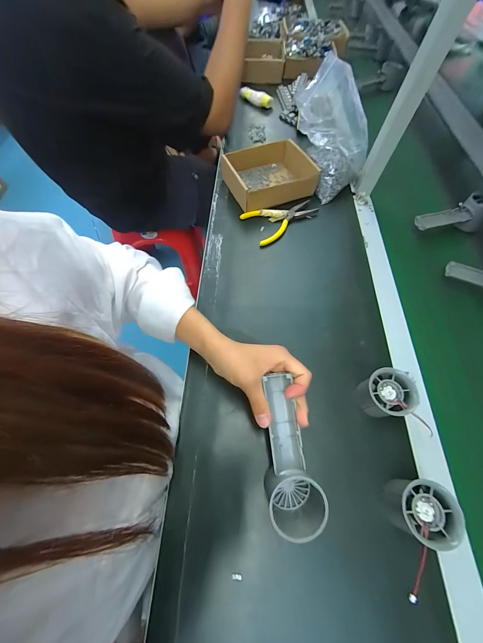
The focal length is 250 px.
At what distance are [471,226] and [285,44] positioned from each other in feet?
2.859

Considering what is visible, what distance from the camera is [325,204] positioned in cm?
53.5

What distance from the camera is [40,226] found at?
0.209 m

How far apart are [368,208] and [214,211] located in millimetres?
330

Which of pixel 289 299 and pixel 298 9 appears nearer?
pixel 289 299

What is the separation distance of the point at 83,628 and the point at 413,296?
0.884 m

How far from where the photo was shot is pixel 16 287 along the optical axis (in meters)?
0.158

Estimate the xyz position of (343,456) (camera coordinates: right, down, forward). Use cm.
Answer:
(13.4, 17.8, 33.1)

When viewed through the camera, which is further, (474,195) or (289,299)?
(474,195)

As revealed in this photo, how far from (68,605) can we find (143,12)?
51.59 inches

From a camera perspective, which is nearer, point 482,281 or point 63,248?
point 63,248

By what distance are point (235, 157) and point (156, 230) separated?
0.488 metres

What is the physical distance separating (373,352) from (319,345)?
0.260ft

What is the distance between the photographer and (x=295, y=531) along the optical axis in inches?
9.79

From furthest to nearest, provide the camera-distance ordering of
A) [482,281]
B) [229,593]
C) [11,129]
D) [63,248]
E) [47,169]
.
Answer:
[47,169] > [11,129] > [482,281] > [229,593] > [63,248]

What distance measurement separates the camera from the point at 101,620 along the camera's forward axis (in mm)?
169

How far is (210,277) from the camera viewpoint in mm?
443

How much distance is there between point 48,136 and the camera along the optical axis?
62.2 cm

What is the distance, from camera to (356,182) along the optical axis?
576mm

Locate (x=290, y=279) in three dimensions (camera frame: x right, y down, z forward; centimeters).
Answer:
(8.7, -7.5, 45.0)

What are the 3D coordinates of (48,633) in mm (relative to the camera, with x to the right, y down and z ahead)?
(-107, 174, 140)

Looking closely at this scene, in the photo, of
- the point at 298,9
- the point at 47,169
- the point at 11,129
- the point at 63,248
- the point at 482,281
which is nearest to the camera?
the point at 63,248

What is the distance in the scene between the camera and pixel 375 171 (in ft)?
1.634
